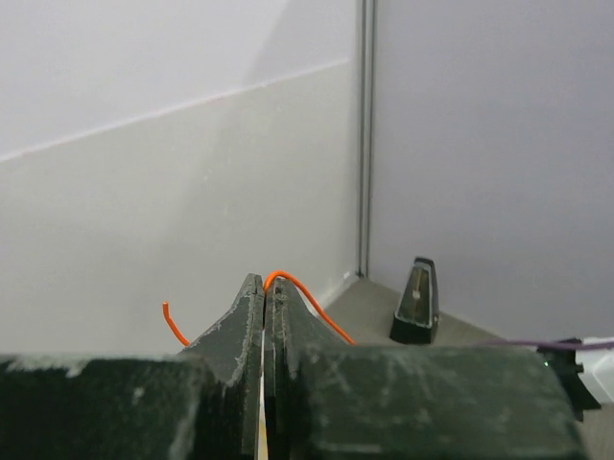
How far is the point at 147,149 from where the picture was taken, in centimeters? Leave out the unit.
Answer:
59.5
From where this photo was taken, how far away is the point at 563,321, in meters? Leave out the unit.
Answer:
0.902
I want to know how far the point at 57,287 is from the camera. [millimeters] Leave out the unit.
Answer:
547
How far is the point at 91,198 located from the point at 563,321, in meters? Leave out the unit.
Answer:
0.935
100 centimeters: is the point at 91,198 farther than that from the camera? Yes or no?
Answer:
no
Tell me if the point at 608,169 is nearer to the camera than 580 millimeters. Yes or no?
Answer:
no
